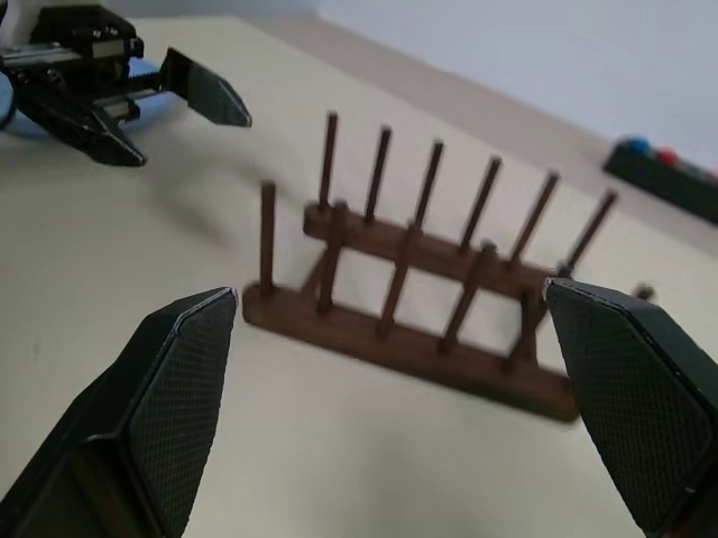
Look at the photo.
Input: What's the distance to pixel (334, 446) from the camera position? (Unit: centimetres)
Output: 21.4
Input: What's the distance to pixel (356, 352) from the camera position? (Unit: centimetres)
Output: 25.6
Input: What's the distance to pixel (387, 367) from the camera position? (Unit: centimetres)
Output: 25.7
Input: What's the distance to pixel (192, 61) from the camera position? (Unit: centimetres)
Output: 26.7
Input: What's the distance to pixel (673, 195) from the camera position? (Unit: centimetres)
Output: 49.9
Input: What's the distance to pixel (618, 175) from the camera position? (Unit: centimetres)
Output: 53.5
